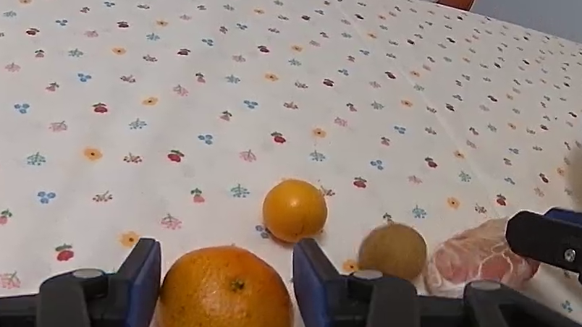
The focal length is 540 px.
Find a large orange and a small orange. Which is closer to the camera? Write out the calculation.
Large orange: at (226, 307), depth ≈ 13.9 cm
Small orange: at (294, 213), depth ≈ 20.4 cm
Depths: 13.9 < 20.4
Closer to the camera: large orange
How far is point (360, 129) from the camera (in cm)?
29.1
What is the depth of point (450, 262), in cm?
21.0
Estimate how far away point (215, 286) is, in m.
0.14
